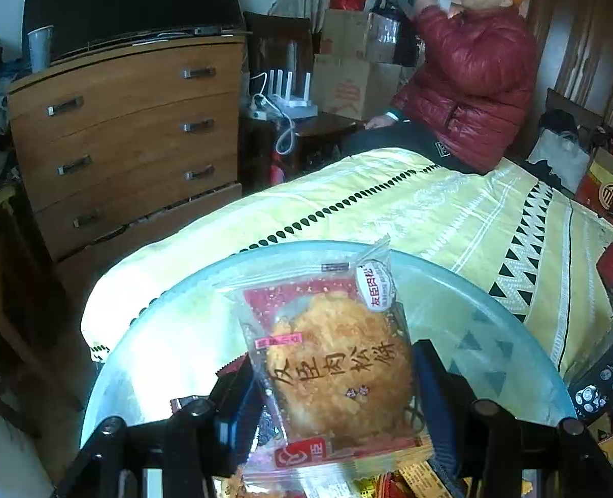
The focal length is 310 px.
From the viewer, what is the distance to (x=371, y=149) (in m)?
0.83

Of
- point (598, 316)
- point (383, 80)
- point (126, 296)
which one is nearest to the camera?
point (126, 296)

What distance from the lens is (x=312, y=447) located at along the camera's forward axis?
0.08 meters

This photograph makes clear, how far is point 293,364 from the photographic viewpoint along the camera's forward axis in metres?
0.09

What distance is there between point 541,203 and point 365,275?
971mm

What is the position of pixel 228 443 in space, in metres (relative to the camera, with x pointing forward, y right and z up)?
(0.066, -0.021, -0.049)

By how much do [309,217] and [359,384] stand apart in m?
0.42

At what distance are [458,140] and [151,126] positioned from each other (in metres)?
0.86

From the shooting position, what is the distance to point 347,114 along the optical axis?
1403 millimetres

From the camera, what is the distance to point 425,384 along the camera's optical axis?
82 millimetres

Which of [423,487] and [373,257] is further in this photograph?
[423,487]

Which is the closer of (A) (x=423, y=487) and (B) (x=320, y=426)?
(B) (x=320, y=426)

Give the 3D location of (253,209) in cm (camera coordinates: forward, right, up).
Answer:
(48.8, -8.4, 6.3)

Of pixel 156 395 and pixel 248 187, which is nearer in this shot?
pixel 156 395

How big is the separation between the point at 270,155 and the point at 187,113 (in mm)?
470

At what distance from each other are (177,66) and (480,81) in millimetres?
806

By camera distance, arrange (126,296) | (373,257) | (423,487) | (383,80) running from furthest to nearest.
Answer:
(383,80) > (126,296) > (423,487) > (373,257)

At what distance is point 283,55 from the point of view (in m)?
1.33

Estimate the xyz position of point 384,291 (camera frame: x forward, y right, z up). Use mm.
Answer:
(98, 25, -14)

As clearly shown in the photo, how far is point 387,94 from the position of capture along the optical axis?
1447 millimetres

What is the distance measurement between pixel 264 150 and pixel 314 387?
1.28 meters

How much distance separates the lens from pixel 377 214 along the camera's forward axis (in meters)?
0.53

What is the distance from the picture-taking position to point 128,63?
61.8 cm
